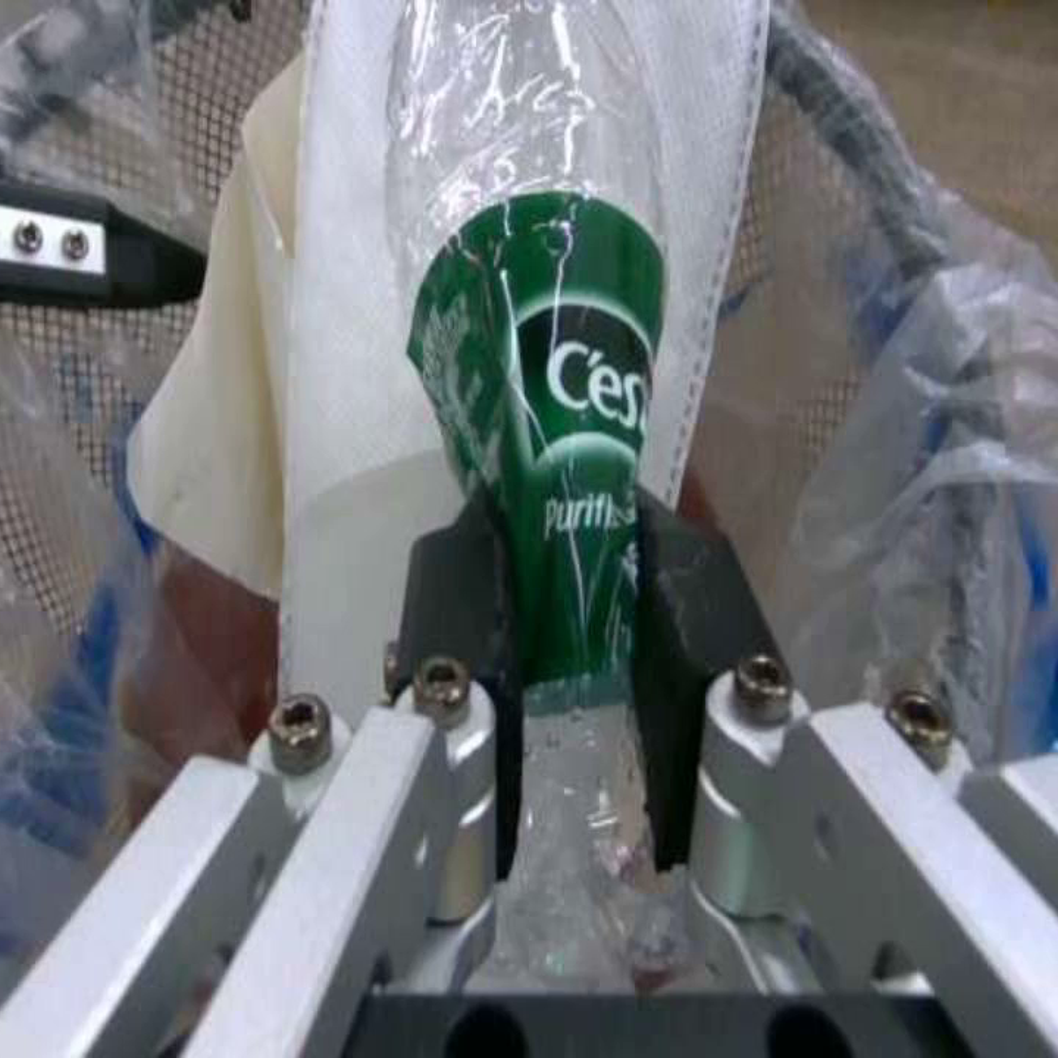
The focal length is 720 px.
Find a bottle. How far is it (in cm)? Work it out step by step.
Position in the image: (525, 149)
Edges: (409, 344), (659, 333)
Apparent span = sqrt((659 - 409)^2 + (344 - 333)^2) = 250 px
Actual span: about 4.2 cm
Distance from the camera = focal length * actual span / apparent span = 720 * 4.2 / 250 = 12.1 cm
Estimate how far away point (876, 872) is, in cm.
6.5
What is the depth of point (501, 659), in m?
0.088
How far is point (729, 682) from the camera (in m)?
0.085
